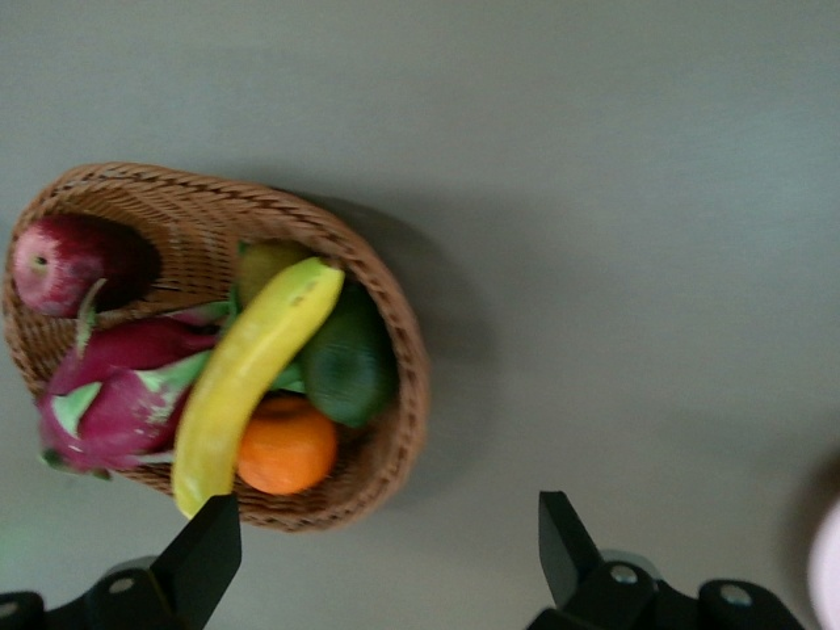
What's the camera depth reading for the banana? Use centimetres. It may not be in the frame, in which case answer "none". approximately 31.1 centimeters
